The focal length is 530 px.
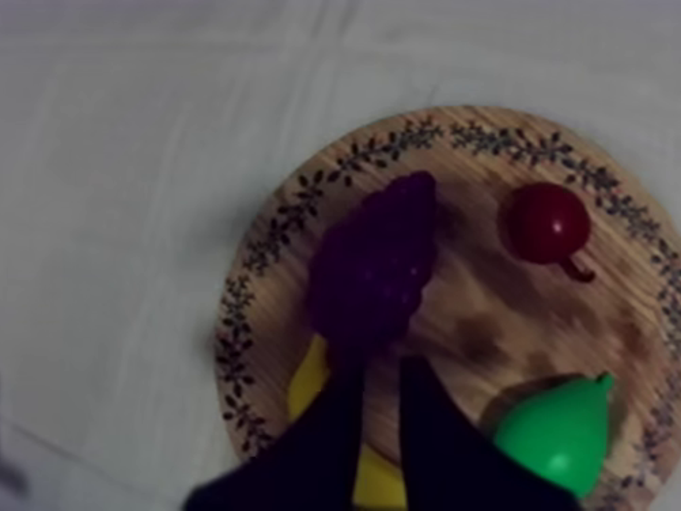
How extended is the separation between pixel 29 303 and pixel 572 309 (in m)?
0.40

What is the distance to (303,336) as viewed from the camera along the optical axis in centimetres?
31.9

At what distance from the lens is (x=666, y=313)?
0.28 metres

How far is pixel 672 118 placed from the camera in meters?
0.30

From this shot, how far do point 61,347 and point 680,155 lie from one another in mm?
470

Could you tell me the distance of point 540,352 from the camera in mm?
297

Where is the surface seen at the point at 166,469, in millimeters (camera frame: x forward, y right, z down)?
(335, -125, 148)

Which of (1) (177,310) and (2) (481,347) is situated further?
(1) (177,310)

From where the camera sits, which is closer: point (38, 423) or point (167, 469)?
point (167, 469)

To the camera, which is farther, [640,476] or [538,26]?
[538,26]

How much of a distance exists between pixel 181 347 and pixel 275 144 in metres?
0.15

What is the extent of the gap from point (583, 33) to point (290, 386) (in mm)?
309

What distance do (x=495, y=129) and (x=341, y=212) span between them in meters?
0.11

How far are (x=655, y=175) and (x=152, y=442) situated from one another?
0.39 meters

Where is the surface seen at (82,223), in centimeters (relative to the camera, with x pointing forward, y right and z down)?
(37.5, -20.1, -2.4)

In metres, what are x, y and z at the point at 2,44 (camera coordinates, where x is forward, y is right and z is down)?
(0.432, -0.355, -0.214)

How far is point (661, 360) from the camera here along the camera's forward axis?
0.898 ft

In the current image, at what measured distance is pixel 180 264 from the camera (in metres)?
0.35

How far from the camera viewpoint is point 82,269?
14.54 inches

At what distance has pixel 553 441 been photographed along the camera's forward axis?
0.24 m

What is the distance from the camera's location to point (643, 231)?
0.935 ft

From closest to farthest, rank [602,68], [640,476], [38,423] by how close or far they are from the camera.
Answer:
[640,476], [602,68], [38,423]

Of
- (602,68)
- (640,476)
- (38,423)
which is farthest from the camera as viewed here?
(38,423)
